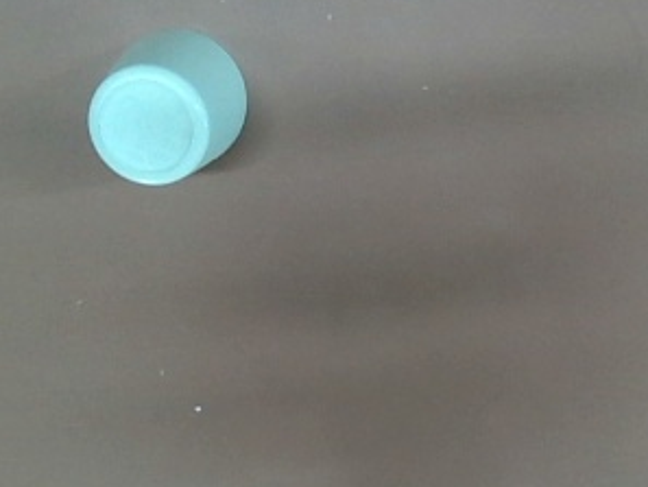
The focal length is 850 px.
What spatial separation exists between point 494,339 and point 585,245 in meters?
0.081

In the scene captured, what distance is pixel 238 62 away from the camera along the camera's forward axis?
476 millimetres

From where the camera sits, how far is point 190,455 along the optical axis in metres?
0.556

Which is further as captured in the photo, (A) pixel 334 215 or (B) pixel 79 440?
(B) pixel 79 440

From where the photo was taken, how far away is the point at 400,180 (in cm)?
49.2

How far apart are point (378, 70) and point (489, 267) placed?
134mm

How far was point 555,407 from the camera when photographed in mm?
534

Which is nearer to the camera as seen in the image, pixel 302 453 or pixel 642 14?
pixel 642 14

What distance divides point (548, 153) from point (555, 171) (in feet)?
0.037

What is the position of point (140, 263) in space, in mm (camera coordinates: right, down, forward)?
(-108, 13, 515)

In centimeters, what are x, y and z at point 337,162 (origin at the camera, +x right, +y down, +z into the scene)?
(0.9, -4.6, 49.1)

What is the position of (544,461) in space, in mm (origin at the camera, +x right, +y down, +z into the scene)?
(148, 146, 547)

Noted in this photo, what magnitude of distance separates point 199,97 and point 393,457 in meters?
0.275

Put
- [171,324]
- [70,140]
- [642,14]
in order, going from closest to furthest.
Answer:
[642,14]
[70,140]
[171,324]

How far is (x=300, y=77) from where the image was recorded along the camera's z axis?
1.566 ft

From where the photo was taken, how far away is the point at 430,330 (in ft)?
1.710

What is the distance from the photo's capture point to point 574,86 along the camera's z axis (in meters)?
0.471

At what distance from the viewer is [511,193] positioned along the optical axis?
1.613 ft

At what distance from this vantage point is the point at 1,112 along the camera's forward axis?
490mm

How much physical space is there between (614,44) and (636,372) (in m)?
0.206

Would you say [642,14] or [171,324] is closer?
[642,14]

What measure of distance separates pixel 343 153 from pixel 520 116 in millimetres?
103

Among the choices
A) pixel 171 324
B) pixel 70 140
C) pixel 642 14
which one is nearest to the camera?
pixel 642 14
